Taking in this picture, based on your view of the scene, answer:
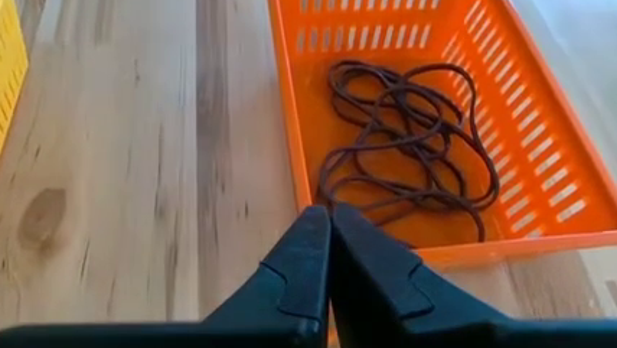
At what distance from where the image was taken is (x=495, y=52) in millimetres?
221

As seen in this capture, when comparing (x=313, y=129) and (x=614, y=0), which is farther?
(x=614, y=0)

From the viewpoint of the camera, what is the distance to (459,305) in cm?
6.3

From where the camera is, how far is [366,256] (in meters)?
0.078

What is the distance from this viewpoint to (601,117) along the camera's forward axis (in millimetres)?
264

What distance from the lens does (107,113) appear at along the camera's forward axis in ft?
0.745

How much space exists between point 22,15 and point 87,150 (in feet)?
0.351

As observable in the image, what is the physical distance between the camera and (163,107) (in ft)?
0.764

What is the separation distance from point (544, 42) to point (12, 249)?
0.309 meters

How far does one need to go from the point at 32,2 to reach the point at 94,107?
0.093 metres

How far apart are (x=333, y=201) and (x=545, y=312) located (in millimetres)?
99

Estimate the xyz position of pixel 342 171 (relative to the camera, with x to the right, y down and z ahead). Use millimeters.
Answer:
(16, -2, 222)

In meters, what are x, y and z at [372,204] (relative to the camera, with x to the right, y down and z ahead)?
(0.028, 0.013, 0.212)

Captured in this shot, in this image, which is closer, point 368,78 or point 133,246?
point 133,246

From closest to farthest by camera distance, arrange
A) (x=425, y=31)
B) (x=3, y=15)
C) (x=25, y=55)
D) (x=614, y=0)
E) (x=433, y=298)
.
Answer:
(x=433, y=298)
(x=3, y=15)
(x=25, y=55)
(x=425, y=31)
(x=614, y=0)

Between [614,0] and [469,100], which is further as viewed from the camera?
[614,0]

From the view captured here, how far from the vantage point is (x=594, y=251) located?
220 mm

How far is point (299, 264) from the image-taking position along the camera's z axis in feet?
0.240

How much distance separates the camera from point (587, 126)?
0.260 meters

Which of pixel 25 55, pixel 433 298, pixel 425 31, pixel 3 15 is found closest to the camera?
pixel 433 298

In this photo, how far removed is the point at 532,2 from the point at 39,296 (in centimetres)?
33.0

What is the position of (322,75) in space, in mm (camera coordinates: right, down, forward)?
(7, -53, 252)

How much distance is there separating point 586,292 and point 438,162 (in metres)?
0.083
